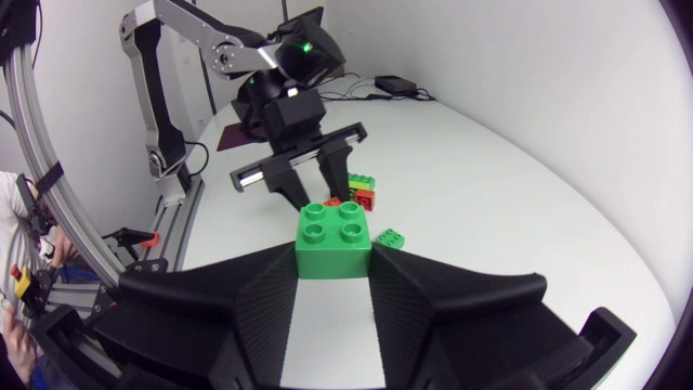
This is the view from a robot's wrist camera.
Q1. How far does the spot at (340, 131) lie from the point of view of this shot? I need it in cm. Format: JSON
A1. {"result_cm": 27.9}

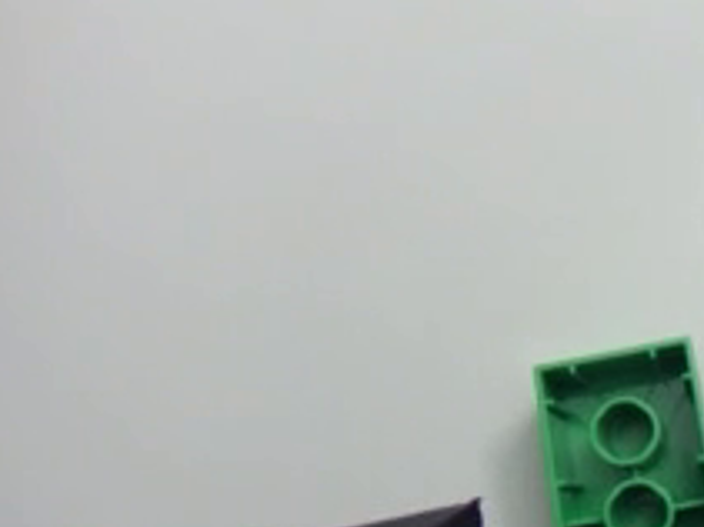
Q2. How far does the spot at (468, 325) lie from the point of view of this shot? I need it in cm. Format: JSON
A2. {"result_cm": 17.9}

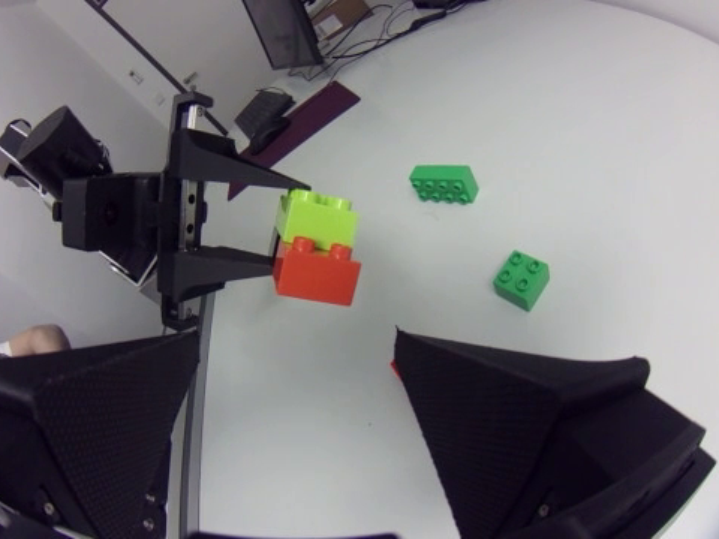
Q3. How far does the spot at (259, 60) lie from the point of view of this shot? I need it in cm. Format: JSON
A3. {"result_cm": 227.9}

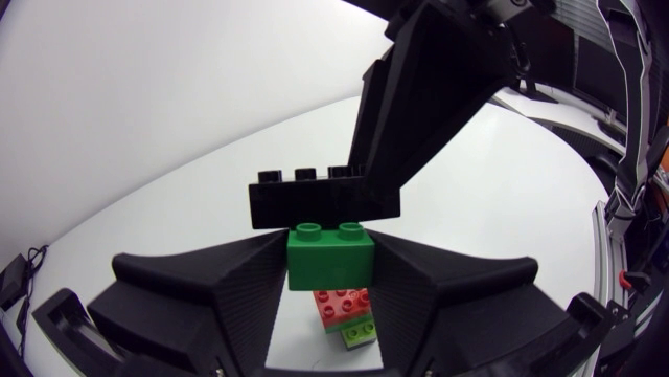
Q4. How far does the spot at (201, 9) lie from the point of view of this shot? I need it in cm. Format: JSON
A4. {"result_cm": 43.3}

